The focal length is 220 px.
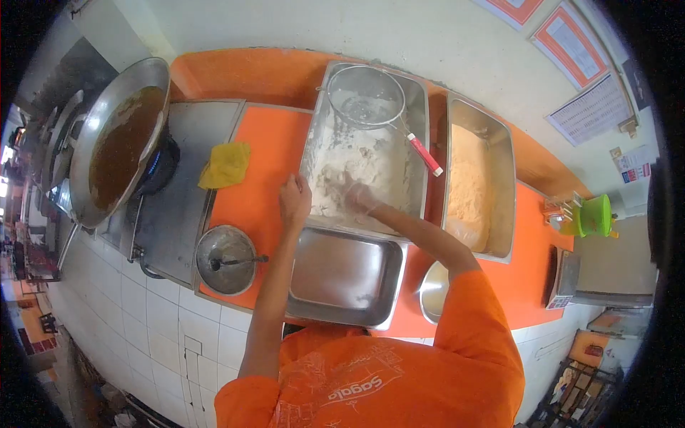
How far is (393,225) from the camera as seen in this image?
18.98 inches

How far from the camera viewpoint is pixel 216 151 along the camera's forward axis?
0.631 metres

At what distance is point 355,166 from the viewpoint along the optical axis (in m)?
0.667

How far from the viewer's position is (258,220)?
0.631 meters

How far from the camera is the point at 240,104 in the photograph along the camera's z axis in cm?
68.4

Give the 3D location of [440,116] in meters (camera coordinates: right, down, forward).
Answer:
(0.404, -0.349, 0.663)

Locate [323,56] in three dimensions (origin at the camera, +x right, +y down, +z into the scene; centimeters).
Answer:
(-1.8, -52.1, 59.6)

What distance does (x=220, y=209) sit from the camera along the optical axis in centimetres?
63.2

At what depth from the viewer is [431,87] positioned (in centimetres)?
62.0

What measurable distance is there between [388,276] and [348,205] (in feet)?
0.806

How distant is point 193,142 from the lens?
0.669 m

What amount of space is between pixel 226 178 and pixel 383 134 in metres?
0.534

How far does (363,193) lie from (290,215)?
8.17 inches

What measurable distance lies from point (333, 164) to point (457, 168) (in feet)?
1.487

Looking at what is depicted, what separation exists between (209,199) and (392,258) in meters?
0.600

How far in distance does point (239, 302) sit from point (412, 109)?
2.733 feet

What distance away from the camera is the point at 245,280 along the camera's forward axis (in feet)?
1.925

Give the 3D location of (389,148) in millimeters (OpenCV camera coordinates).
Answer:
(205, -215, 696)
